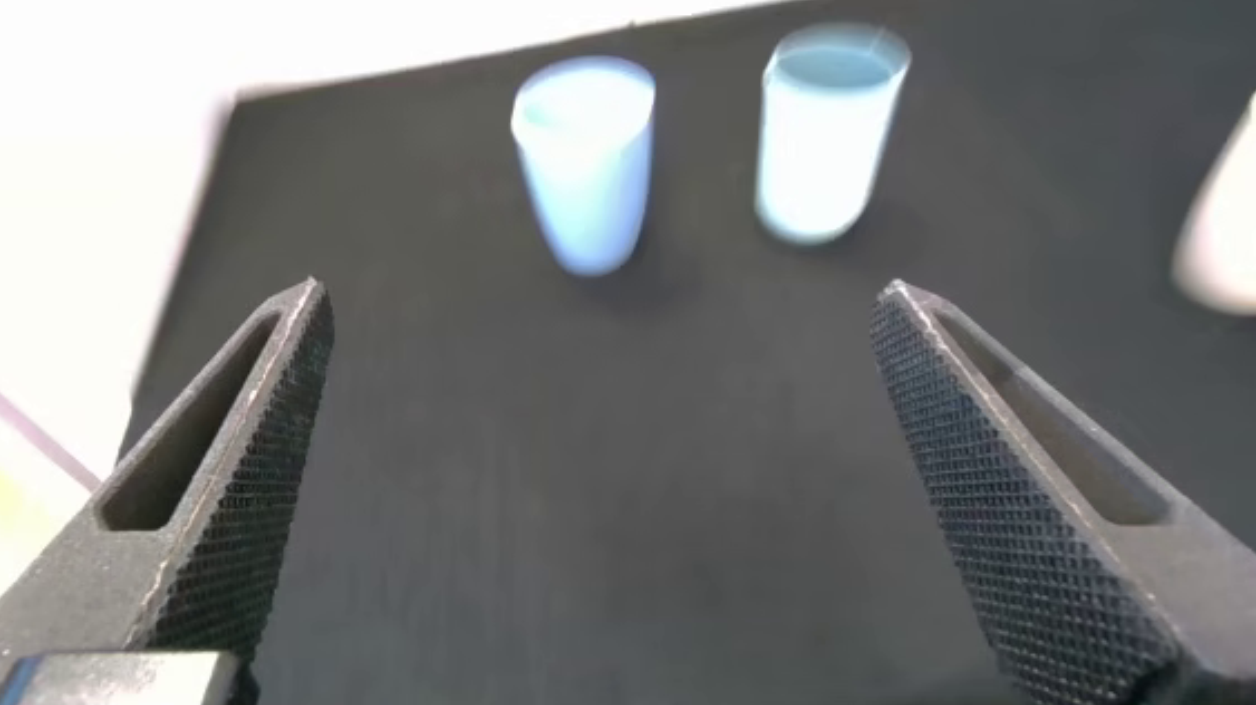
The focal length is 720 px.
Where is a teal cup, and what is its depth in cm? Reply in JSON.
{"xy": [831, 132], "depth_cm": 38.4}
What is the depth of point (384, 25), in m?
0.68
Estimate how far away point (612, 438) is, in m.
0.38
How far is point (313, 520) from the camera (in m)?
0.37
